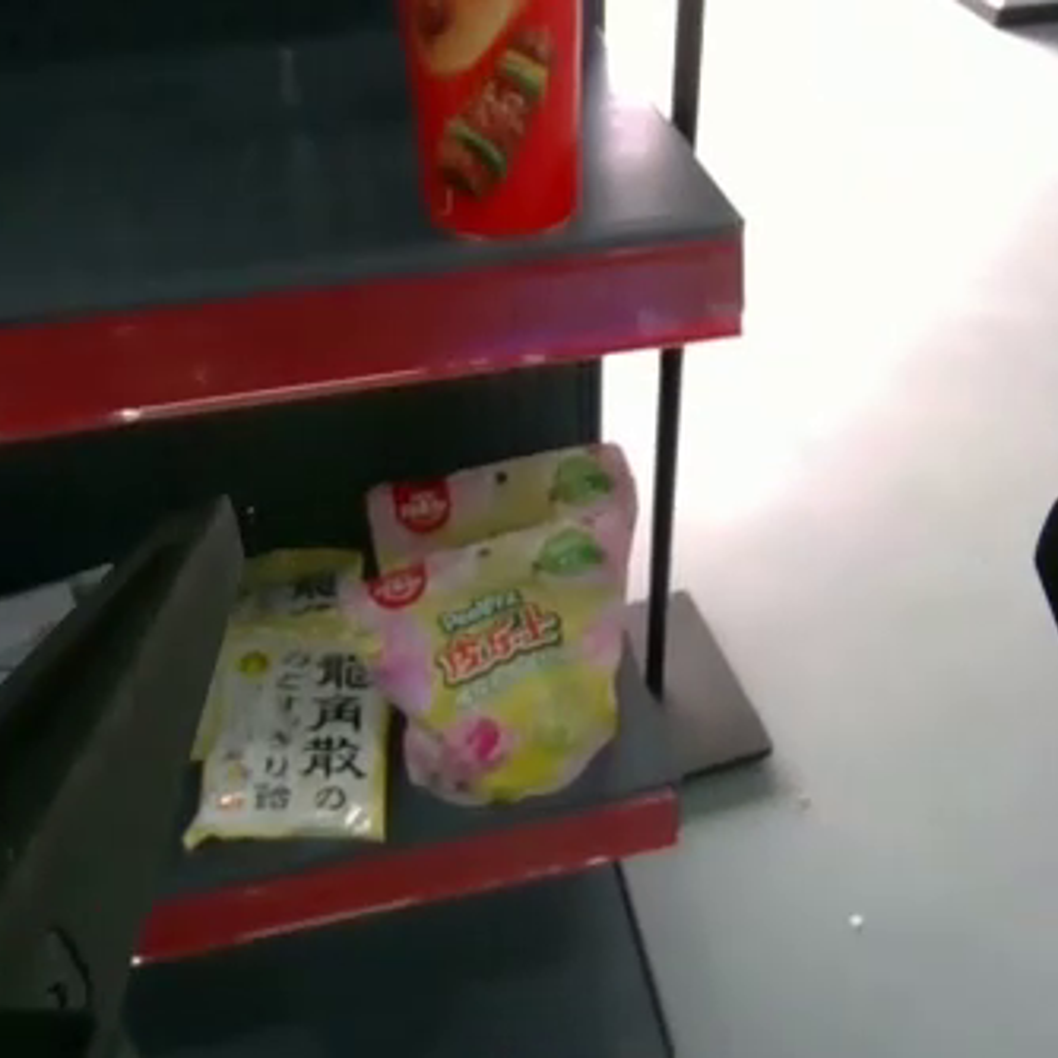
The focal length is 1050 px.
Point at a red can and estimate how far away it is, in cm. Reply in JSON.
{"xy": [511, 201], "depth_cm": 40.6}
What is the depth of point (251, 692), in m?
0.754
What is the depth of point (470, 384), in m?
0.812
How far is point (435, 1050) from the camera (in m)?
0.997
